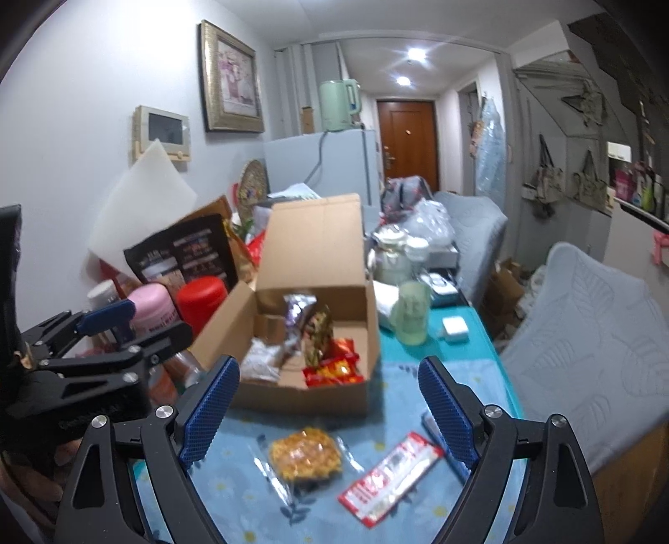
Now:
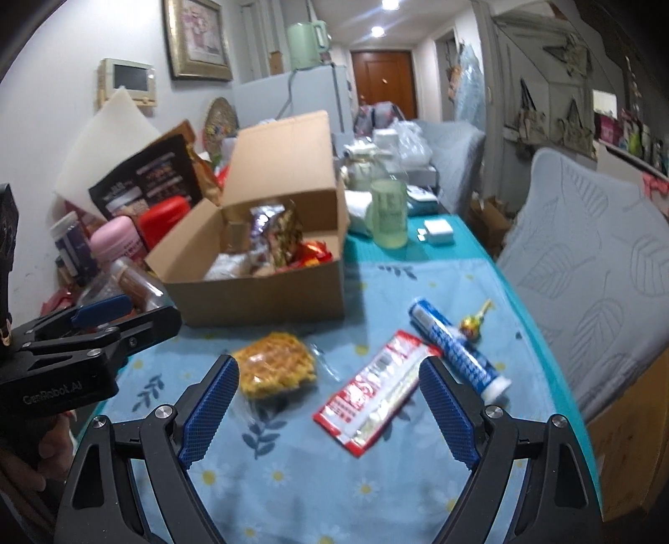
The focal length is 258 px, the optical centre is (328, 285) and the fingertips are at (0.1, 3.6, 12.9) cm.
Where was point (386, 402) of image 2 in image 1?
[395, 490]
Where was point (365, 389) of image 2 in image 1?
[380, 479]
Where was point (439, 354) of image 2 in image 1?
[441, 453]
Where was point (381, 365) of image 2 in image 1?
[394, 461]
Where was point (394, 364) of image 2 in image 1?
[404, 461]
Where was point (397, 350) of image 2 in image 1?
[408, 449]
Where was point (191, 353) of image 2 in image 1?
[231, 434]
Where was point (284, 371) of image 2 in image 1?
[318, 464]
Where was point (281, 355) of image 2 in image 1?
[315, 451]
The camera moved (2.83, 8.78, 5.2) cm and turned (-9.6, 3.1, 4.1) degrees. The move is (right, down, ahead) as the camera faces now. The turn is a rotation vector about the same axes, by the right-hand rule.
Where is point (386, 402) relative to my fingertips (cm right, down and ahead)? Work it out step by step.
Same point in image 1: (395, 490)
Lens distortion: too large to triangulate
Depth ≈ 21.3 cm
Right of the camera ≈ 5.2 cm
Down from the camera ≈ 10.6 cm
From the fingertips = (right, down, depth) - fingertips = (5.2, 10.6, 21.3) - (0.1, 3.6, 12.9) = (5.1, 7.0, 8.4) cm
Would the fingertips close on that exact spot? no
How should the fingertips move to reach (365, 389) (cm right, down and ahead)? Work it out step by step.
Same point in image 1: (380, 479)
Lens distortion: too large to triangulate
Depth ≈ 22.8 cm
Right of the camera ≈ 3.4 cm
Down from the camera ≈ 9.8 cm
From the fingertips = (right, down, depth) - fingertips = (3.4, 9.8, 22.8) - (0.1, 3.6, 12.9) = (3.3, 6.2, 9.9) cm
Would the fingertips close on that exact spot? no
